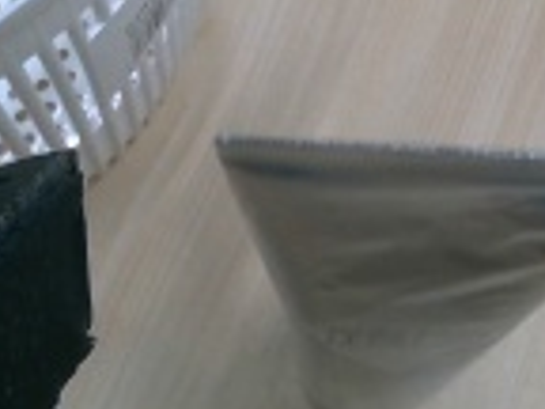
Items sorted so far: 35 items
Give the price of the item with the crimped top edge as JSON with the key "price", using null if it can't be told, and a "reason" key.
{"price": null, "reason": "The photo doesn't show what it cost."}
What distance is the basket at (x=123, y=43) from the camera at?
8.0 inches
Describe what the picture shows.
A shiny silvery-gray package stands on a pale wood-grain surface, with part of a white slotted plastic basket at the upper left and a dark, rough-edged object at the left edge.
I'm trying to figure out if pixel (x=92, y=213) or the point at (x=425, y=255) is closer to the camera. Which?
the point at (x=425, y=255)
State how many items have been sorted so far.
35 items
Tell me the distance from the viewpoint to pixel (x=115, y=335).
9.4 inches
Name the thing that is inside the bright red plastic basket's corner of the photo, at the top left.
The basket there is white, not red.
